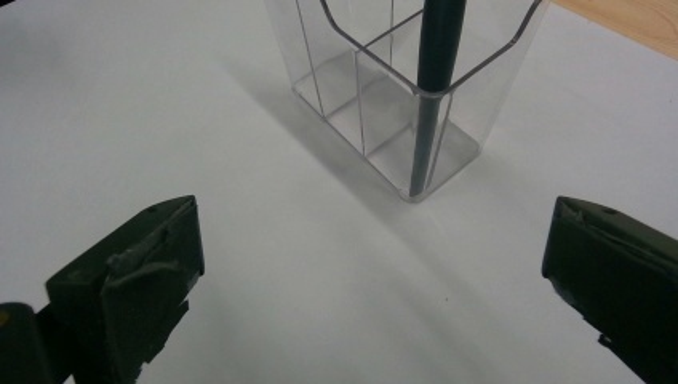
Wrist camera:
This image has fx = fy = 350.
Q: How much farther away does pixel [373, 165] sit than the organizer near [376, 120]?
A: approximately 0.042 metres
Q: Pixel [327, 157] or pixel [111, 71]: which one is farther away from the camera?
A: pixel [111, 71]
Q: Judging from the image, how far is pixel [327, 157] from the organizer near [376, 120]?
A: approximately 0.058 metres
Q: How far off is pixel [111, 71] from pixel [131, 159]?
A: approximately 0.101 metres
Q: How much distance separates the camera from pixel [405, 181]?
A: approximately 0.192 metres
